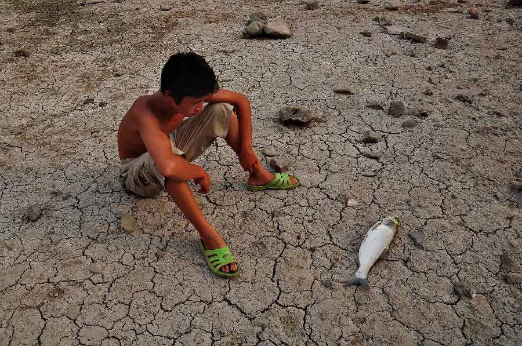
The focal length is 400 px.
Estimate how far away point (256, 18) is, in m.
4.965
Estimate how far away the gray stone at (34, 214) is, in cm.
264.6
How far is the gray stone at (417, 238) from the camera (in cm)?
249.0
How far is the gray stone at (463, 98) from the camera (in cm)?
369.9
